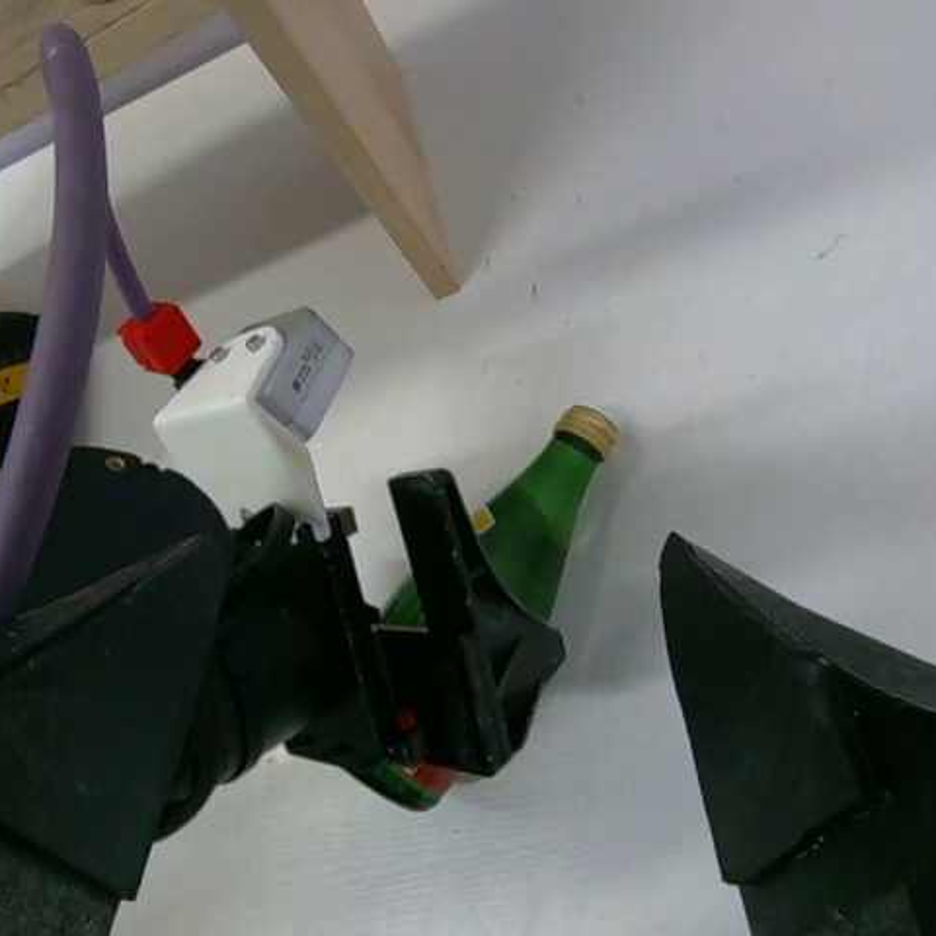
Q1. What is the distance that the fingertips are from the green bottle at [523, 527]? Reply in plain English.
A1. The straight-line distance between the gripper tips and the green bottle at [523, 527] is 19.1 centimeters.

